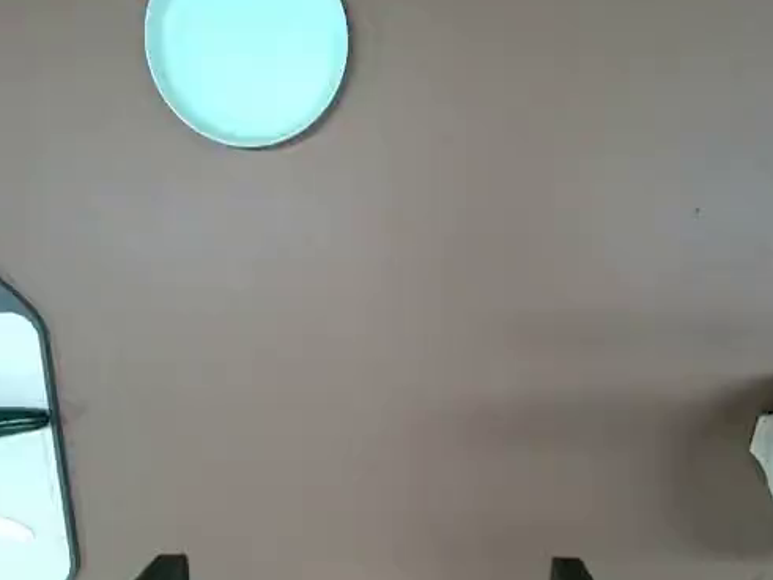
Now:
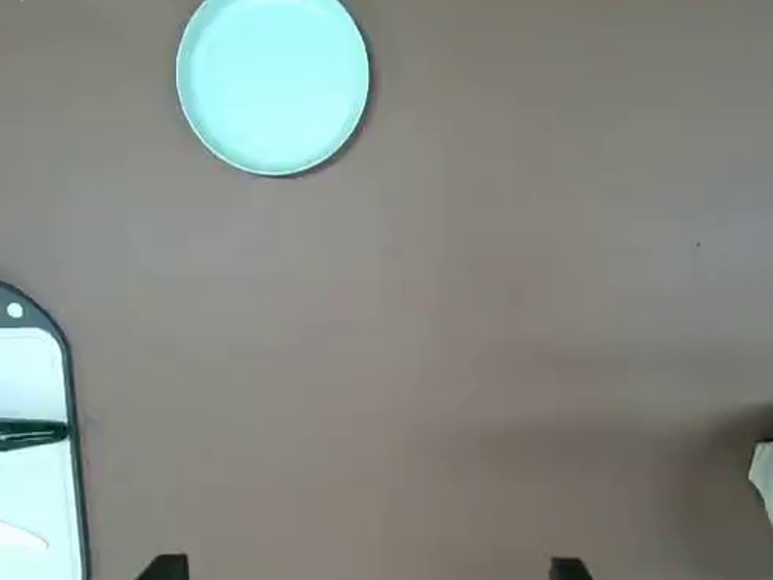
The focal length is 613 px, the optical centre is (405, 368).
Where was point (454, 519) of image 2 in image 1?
[447, 500]
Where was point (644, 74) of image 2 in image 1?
[638, 31]
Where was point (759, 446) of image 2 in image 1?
[761, 419]
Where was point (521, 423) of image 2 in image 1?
[515, 400]
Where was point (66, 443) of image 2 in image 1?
[48, 431]
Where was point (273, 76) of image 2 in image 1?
[247, 42]
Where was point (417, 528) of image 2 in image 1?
[410, 510]
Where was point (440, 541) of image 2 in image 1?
[433, 522]
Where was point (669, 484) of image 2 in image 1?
[668, 460]
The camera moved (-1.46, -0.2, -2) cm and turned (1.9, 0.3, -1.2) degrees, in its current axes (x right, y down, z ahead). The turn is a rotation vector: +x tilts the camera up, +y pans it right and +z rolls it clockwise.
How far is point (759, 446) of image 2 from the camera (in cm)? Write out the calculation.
Match in image 1: (761, 419)
Lens distortion: small
With the camera's turn undone = (761, 419) rotated by (-1.9, -0.3, 1.2) degrees = (757, 447)
Parallax in x = 757 − 759 = -2 px, too small to triangulate
Depth ≈ 63.4 cm
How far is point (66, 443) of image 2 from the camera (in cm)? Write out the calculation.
Match in image 1: (48, 431)
Lens distortion: small
With the camera's turn undone = (48, 431) rotated by (-1.9, -0.3, 1.2) degrees = (41, 444)
Parallax in x = 41 − 66 = -25 px
Pixels from centre = 41 − 405 = -364 px
Depth = (focal length × move right − pixels from centre × move ahead) / parallax = (613 × (-1.46) − (-364) × (-2)) / (-25) = (-894.98 − 728) / (-25) = -1622.98 / (-25) = 64.9 cm
